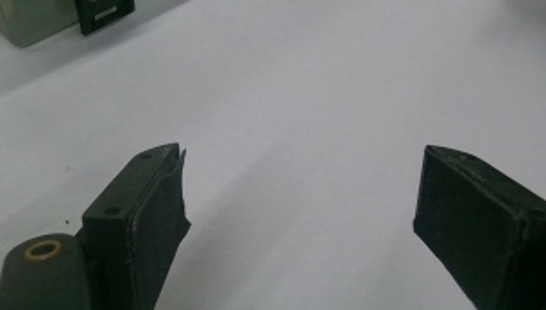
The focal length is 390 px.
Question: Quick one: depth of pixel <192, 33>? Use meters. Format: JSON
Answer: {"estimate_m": 0.190}

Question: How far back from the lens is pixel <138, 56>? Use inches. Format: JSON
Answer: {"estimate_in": 6.8}

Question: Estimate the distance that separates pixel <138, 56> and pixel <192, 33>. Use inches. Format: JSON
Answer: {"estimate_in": 1.2}

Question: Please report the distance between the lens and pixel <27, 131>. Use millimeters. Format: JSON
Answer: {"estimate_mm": 140}

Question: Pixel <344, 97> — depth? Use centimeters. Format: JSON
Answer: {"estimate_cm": 19.9}

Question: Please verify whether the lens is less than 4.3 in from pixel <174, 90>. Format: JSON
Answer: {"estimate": false}

